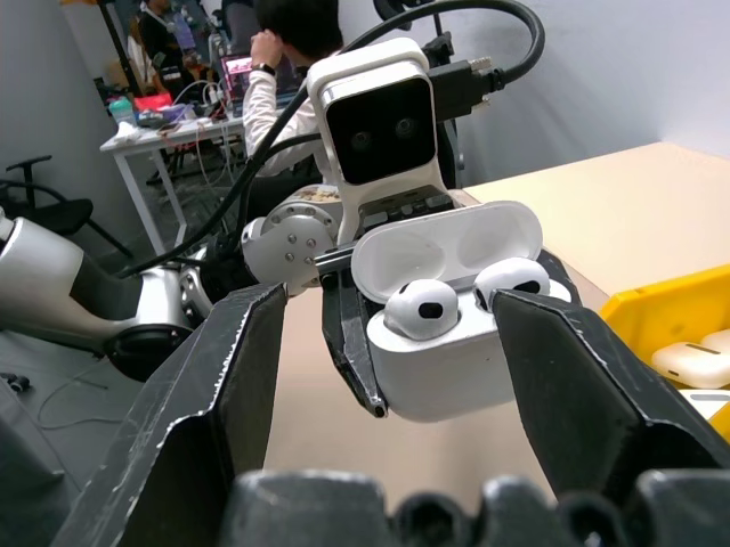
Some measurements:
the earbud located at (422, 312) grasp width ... 2cm
